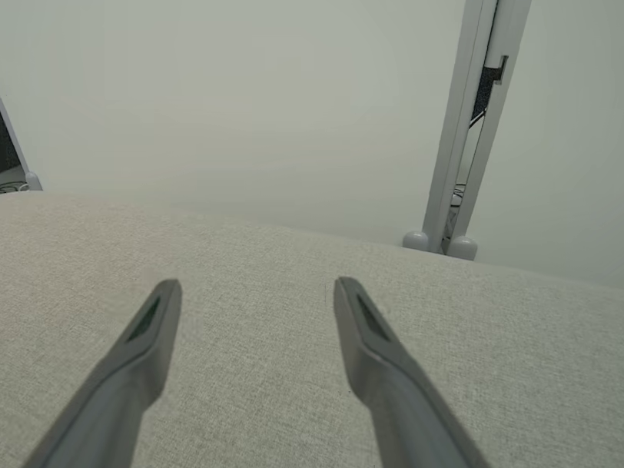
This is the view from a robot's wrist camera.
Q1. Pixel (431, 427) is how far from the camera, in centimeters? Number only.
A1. 6.8

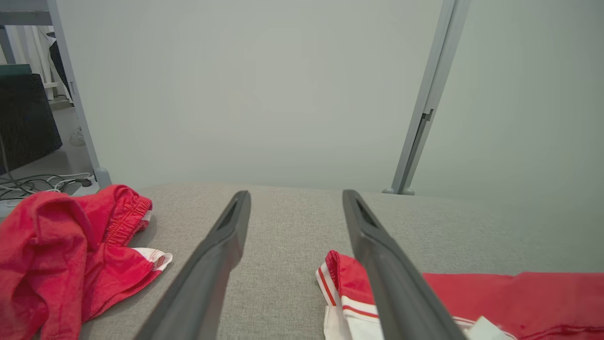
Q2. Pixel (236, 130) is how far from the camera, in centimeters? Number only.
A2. 69.0

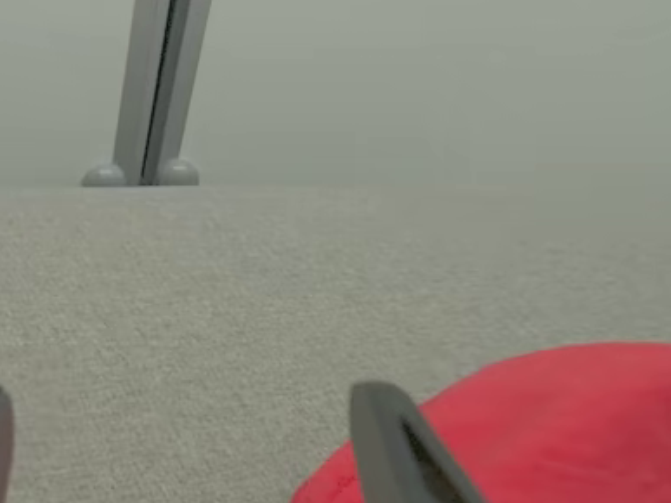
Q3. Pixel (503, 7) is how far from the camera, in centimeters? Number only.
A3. 86.3

